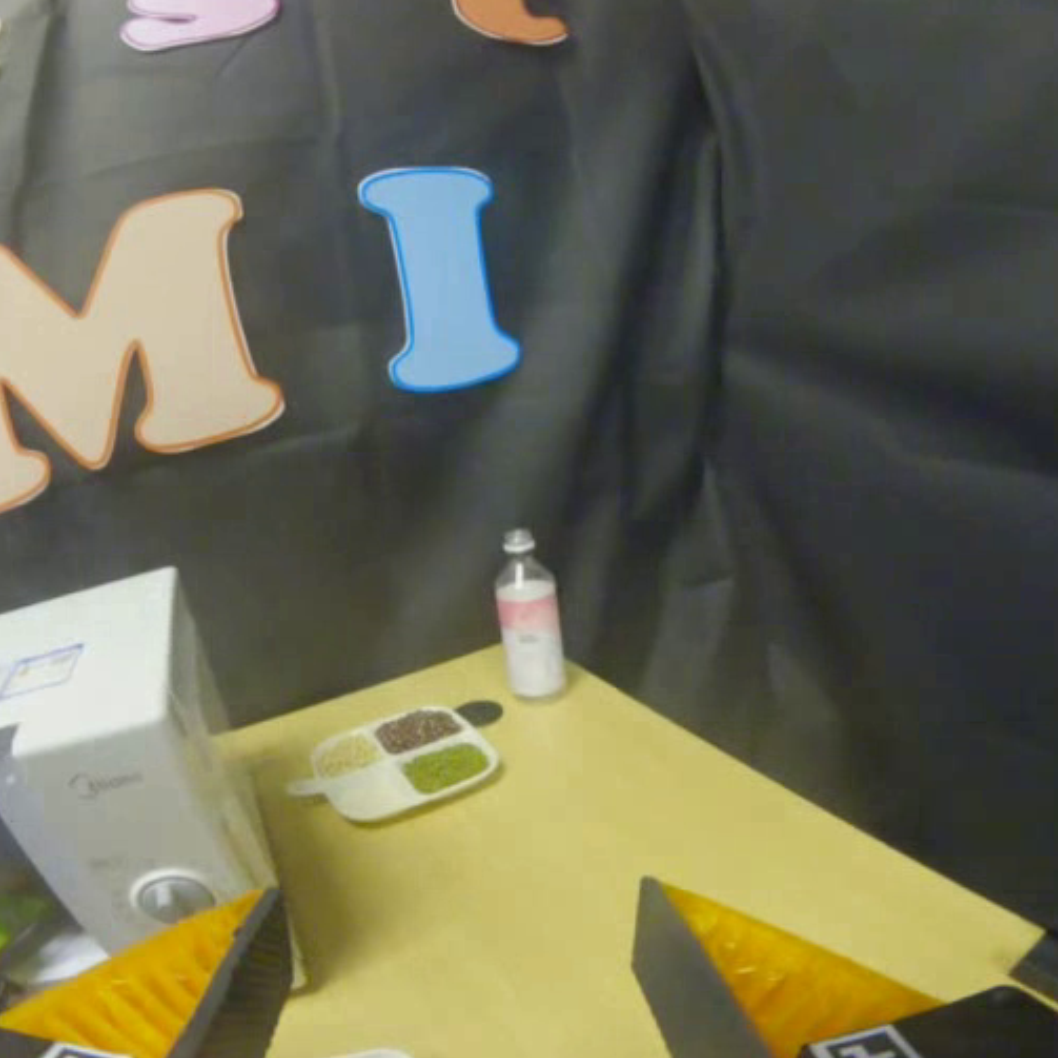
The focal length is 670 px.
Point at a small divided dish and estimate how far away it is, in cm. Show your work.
Pixel: (407, 758)
Edges: (302, 797), (479, 735)
Size in the image = sqrt((479 - 302)^2 + (797 - 735)^2) = 188 px
Real size: about 17.7 cm
Depth = focal length * real size / size in the image = 670 * 17.7 / 188 = 63.1 cm
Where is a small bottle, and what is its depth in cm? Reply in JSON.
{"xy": [526, 589], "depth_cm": 64.1}
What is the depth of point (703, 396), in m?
0.828
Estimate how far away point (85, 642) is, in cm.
37.3
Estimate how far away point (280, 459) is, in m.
0.657
